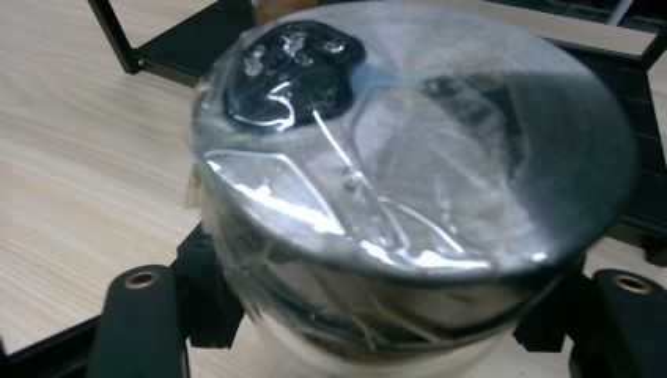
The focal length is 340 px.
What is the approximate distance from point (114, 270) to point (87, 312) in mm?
22

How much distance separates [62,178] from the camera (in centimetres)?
21.3

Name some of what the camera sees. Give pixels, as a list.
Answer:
- jar (409,158)

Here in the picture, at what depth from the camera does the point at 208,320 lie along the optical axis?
0.244 ft

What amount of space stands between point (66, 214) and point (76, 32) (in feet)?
0.746

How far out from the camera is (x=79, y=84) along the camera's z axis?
273mm

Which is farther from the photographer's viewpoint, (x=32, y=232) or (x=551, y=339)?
(x=32, y=232)

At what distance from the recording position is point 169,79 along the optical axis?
0.913 feet

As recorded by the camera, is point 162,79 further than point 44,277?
Yes

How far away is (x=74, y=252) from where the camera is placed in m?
0.181

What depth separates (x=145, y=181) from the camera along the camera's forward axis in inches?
8.35

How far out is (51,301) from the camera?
0.543ft

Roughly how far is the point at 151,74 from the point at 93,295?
0.191m

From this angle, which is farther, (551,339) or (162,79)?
(162,79)

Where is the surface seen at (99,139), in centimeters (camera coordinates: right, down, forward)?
(-16.1, -3.4, 23.5)

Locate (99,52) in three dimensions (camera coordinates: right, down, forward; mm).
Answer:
(-208, -121, 303)

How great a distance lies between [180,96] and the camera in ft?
0.871

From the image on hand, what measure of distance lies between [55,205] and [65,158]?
40mm
